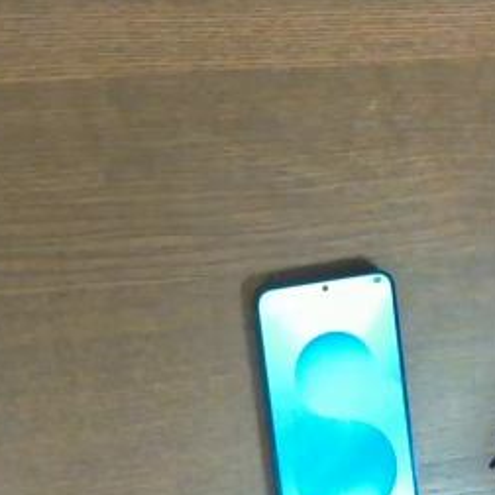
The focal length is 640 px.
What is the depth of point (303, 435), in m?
0.327
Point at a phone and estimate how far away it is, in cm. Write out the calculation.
Location: (330, 348)
Opposite edges: (272, 430), (407, 414)
Span in pixels = √((407 − 272)² + (430 − 414)²) = 136 px
Real span ≈ 7.2 cm
Distance = focal length × real span / span in pixels = 640 × 7.2 / 136 = 33.9 cm
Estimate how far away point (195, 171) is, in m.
0.327
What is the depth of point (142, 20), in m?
0.321
